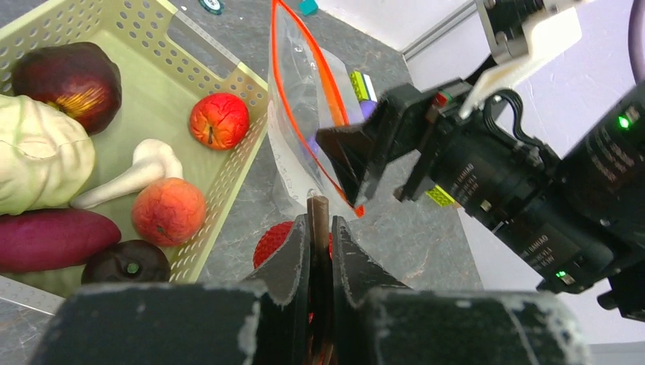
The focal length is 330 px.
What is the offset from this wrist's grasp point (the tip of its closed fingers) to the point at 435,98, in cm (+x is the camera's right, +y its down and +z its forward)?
(6.3, -6.7, 3.8)

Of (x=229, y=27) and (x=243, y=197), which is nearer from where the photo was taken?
(x=243, y=197)

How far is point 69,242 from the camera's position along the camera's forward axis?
0.249 meters

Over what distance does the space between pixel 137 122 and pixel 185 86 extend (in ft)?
0.270

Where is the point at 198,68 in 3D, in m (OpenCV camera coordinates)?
(-0.153, -0.137, 0.388)

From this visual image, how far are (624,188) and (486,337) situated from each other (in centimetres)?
15.4

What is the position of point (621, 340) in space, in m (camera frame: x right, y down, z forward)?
(0.559, 0.298, 0.620)

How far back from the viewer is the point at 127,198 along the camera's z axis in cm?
32.0

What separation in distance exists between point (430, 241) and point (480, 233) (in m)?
0.196

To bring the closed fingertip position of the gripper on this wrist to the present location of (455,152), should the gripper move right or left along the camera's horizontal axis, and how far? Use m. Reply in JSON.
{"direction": "right", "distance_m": 0.083}

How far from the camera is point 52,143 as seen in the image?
223mm

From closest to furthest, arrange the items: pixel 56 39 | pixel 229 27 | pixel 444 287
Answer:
pixel 56 39
pixel 229 27
pixel 444 287

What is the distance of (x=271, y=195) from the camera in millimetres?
452

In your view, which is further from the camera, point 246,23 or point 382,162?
point 246,23

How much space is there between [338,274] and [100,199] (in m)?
0.299

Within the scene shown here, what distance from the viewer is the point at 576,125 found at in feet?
2.239

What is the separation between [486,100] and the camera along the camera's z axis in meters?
0.196

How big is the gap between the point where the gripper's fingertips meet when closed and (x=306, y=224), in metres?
0.020

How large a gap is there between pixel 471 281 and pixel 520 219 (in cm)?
62.5

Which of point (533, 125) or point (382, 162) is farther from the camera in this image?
point (533, 125)

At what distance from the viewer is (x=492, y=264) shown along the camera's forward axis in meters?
0.778

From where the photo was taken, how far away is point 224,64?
37.8 cm

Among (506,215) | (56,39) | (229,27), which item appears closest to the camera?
(506,215)

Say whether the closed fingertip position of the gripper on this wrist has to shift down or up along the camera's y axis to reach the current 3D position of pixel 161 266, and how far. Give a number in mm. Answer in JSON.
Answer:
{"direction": "down", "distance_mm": 51}

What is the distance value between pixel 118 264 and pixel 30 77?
0.163 metres

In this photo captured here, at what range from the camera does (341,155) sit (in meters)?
0.255

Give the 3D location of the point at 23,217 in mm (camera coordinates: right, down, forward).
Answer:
(-222, 25, 238)
